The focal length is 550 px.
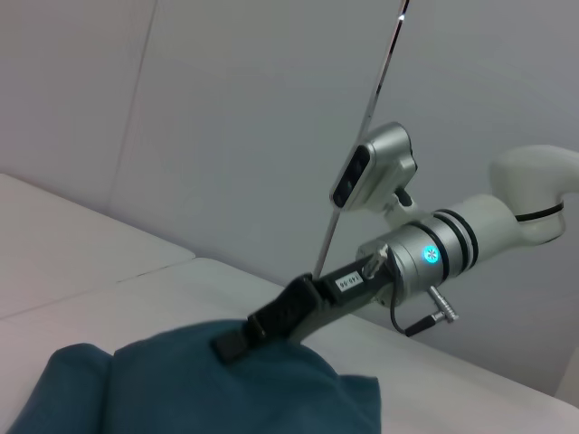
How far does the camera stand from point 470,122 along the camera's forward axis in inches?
28.71

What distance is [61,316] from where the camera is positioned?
0.54 meters

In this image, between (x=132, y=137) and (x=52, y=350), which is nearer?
(x=52, y=350)

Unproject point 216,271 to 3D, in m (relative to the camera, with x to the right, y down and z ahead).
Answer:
(-0.099, 0.076, 0.818)

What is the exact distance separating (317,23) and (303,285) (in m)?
0.49

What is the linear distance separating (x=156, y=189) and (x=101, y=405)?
55.2 cm

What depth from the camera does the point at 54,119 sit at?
0.96 metres

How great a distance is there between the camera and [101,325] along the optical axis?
0.55 m

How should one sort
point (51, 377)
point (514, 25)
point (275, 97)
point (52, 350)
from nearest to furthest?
point (51, 377) < point (52, 350) < point (514, 25) < point (275, 97)

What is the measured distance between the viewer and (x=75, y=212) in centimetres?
89.7

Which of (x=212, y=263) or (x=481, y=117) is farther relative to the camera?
(x=212, y=263)

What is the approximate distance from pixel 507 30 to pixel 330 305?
19.13 inches

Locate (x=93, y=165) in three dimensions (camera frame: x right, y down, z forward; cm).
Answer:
(-32.2, -9.4, 94.1)

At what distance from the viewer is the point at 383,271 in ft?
1.47

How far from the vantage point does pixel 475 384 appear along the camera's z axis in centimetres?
69.2

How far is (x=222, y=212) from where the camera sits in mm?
869

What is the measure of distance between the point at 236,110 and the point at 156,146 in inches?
5.99

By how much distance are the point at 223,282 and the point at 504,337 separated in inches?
15.52

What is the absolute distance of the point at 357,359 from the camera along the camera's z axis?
657 millimetres

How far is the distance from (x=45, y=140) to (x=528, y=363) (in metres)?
0.84

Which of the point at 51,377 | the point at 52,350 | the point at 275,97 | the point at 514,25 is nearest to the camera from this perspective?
the point at 51,377

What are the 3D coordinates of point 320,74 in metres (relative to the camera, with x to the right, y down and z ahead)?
(0.053, -0.208, 0.788)
